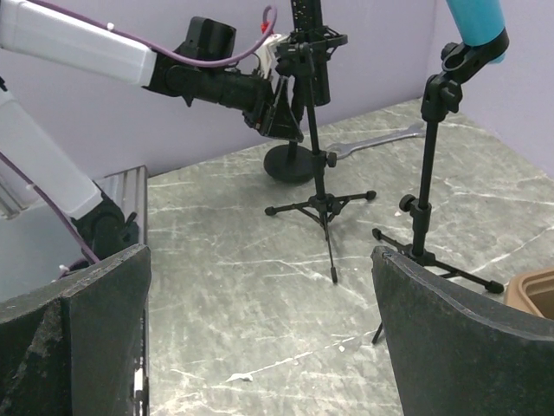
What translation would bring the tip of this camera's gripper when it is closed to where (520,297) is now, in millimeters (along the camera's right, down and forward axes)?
(209, 56, 161)

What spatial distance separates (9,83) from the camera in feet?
2.284

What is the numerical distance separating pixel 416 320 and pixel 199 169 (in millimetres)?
771

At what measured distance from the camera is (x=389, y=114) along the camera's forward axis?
2.827 ft

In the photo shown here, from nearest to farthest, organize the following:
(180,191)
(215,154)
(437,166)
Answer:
(437,166) → (180,191) → (215,154)

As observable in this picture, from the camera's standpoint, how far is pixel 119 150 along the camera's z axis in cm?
83.9

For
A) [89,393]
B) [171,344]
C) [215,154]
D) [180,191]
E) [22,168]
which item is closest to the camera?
[89,393]

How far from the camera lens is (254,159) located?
0.825 meters

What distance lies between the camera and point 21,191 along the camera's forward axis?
81.7cm

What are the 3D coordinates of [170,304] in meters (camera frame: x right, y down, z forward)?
(-0.164, 0.149, 0.579)

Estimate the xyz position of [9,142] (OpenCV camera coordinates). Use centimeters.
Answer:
(-32.2, -7.8, 44.3)

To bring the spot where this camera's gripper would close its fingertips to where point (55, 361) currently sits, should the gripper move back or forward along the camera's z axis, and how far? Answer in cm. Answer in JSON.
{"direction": "back", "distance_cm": 6.4}

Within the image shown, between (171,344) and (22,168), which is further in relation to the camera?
(171,344)

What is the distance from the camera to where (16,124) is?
441 millimetres

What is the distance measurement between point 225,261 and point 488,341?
57.6cm

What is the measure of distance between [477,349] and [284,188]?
67.0 cm

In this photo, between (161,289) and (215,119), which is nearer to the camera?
(161,289)

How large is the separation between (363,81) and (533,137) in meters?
0.377

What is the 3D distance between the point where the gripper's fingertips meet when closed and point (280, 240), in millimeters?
491

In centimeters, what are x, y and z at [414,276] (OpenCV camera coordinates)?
(3.9, 1.9, 10.6)

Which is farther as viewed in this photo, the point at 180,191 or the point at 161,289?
the point at 180,191

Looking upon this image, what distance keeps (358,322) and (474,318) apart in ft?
1.496

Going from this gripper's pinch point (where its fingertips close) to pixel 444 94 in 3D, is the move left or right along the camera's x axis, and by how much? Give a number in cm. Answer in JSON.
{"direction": "right", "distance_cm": 14.8}

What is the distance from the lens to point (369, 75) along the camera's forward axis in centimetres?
87.8

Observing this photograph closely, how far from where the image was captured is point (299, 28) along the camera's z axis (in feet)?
1.589

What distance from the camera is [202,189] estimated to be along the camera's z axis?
779 millimetres

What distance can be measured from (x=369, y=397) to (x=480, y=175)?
17.51 inches
